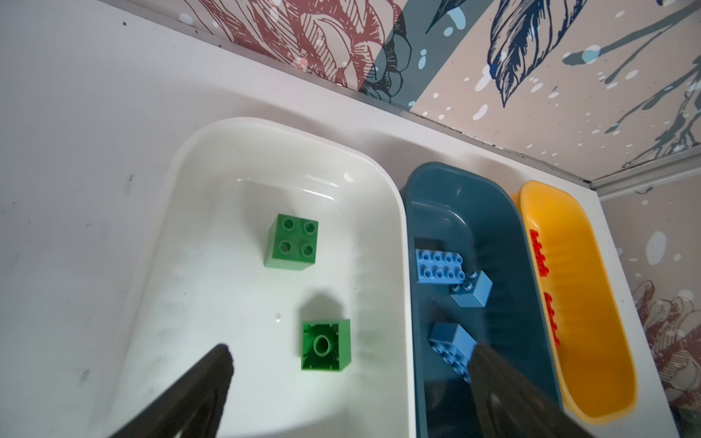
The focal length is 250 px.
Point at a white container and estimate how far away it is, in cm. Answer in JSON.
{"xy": [252, 169], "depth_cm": 20.6}
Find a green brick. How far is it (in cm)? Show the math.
Pixel: (325, 335)
Endpoints: (302, 345), (350, 345)
Span in the image = 350 - 302 = 48 px
Actual span ≈ 3.7 cm
Distance = focal length × actual span / span in the image = 250 × 3.7 / 48 = 19.3 cm
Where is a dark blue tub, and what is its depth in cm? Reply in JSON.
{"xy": [463, 216], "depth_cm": 31.6}
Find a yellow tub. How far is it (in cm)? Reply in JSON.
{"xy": [590, 347], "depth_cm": 32.8}
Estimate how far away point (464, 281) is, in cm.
27.6
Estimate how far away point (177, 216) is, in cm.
14.6
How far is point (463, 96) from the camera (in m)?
0.367
